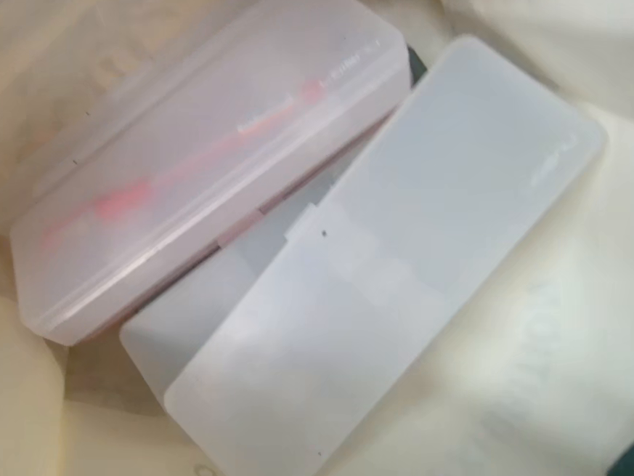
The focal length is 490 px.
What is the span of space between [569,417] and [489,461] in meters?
0.033

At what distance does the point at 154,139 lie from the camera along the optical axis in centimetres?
22.0

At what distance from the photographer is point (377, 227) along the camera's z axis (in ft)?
0.706

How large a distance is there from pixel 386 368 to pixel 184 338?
3.62 inches

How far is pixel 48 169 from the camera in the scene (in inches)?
8.81

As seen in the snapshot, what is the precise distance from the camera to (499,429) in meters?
0.224

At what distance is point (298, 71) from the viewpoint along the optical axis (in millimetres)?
215

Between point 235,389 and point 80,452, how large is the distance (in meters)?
0.068

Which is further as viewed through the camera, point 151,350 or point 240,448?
point 151,350

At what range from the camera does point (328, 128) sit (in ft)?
0.701

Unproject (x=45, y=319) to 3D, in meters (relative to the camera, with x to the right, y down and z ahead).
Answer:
(-0.122, 0.034, 0.198)

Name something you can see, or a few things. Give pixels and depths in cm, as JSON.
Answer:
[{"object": "pink-tinted case", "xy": [210, 150], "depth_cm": 21.3}, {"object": "frosted case", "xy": [368, 269], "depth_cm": 21.3}]

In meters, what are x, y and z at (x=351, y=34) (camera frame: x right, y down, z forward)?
(0.012, -0.079, 0.213)

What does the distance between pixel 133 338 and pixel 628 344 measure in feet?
0.653

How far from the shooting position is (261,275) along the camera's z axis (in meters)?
0.231

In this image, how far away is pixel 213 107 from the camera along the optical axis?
21.9 centimetres

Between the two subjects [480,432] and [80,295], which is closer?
[80,295]
